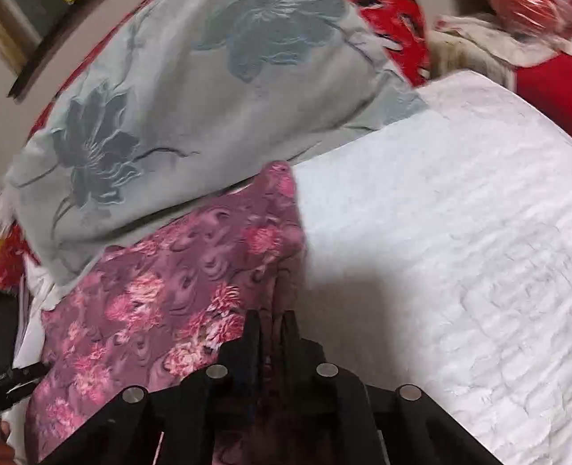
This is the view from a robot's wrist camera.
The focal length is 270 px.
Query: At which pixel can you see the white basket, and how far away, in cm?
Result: This photo doesn't show any white basket.
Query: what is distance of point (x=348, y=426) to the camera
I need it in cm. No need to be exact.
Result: 6cm
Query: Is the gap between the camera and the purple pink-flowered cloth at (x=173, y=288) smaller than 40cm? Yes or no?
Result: yes
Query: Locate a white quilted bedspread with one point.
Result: (x=462, y=230)
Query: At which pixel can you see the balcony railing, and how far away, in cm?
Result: I'd need a view that shows the balcony railing, and this one doesn't.
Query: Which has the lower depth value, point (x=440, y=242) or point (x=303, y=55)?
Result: point (x=440, y=242)
